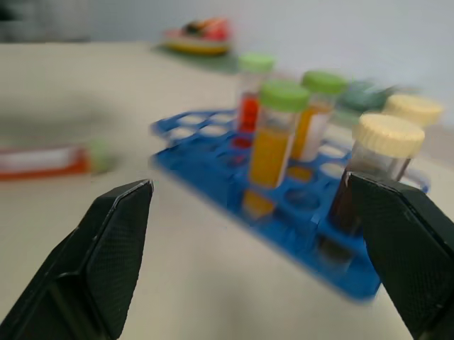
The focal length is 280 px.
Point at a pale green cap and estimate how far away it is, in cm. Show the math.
Location: (284, 95)
Opposite edges: (260, 91), (308, 100)
Span in the image = √((308 − 260)² + (100 − 91)²) = 49 px
Actual span ≈ 3.4 cm
Distance = focal length × actual span / span in the image = 280 × 3.4 / 49 = 19.4 cm
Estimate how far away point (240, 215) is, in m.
0.251
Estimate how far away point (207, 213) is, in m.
0.258
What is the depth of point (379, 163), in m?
0.160
